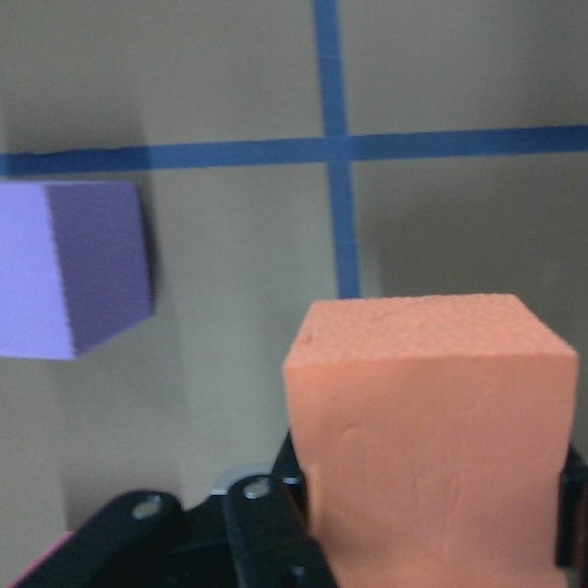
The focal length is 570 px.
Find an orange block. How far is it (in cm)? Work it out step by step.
Pixel: (431, 403)
Endpoints: (293, 441), (567, 441)
Size in the image = 567 - 293 = 274 px
Physical size ~ 5.6 cm
Distance = focal length * physical size / size in the image = 570 * 5.6 / 274 = 11.6 cm
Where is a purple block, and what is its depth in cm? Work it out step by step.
Pixel: (64, 278)
Endpoints: (64, 181), (64, 358)
Size in the image = 358 - 181 = 177 px
Physical size ~ 6.0 cm
Distance = focal length * physical size / size in the image = 570 * 6.0 / 177 = 19.3 cm
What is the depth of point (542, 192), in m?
0.23
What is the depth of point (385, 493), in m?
0.12
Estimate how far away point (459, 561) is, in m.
0.12
